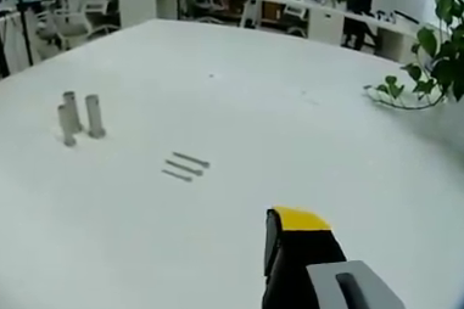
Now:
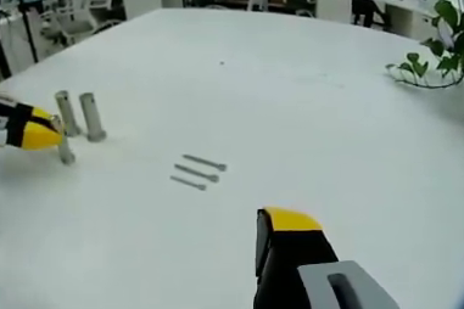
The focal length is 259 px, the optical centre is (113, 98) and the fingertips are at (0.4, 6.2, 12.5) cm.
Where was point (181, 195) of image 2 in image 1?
[170, 188]
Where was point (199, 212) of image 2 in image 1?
[186, 204]
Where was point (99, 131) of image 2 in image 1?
[99, 129]
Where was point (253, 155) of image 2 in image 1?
[235, 156]
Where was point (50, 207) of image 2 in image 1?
[51, 193]
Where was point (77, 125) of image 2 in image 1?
[80, 123]
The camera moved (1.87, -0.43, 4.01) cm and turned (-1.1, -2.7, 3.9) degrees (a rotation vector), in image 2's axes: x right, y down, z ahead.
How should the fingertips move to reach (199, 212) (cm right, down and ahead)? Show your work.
In image 1: (186, 204)
Lens distortion: too large to triangulate
Depth ~ 21.6 cm
Right of the camera ~ 8.1 cm
Down from the camera ~ 10.7 cm
Offset = (right, down, depth) - fingertips = (8.1, 10.7, 21.6) - (0.4, 6.2, 12.5) = (7.7, 4.5, 9.1) cm
Would closing now pinch that exact spot? no
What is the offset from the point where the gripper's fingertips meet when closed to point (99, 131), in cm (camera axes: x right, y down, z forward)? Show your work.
In image 1: (99, 129)
Lens distortion: too large to triangulate
Depth ~ 34.6 cm
Right of the camera ~ -1.9 cm
Down from the camera ~ 4.6 cm
Offset = (right, down, depth) - fingertips = (-1.9, 4.6, 34.6) - (0.4, 6.2, 12.5) = (-2.3, -1.6, 22.1) cm
Would closing now pinch that exact spot? no
